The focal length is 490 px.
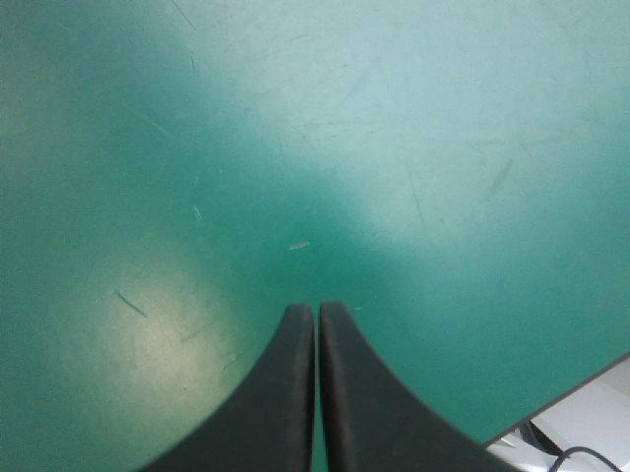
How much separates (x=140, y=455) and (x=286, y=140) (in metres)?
0.170

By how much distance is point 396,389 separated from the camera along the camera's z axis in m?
0.079

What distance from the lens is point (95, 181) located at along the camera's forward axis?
0.235 m

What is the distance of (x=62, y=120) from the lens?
0.234 meters

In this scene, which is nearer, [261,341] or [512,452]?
[261,341]

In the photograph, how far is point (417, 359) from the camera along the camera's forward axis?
23.1 cm

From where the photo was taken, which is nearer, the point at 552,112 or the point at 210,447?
the point at 210,447

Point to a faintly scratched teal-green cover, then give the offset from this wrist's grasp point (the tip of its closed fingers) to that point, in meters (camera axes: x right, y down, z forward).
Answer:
[443, 147], offset (0.059, -0.061, 0.105)

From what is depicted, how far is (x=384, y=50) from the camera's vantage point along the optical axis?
0.224 metres

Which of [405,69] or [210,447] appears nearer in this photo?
[210,447]

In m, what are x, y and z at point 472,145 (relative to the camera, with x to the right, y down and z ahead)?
(0.074, -0.031, 0.224)

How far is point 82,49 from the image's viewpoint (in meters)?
0.231

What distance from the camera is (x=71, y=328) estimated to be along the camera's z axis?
0.239 metres

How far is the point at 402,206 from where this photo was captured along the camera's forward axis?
0.746 feet

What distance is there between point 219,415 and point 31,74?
22.2cm

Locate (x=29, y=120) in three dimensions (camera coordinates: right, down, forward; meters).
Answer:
(-0.135, -0.044, 0.235)

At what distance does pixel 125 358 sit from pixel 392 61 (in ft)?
0.624

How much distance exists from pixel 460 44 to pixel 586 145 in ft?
0.238
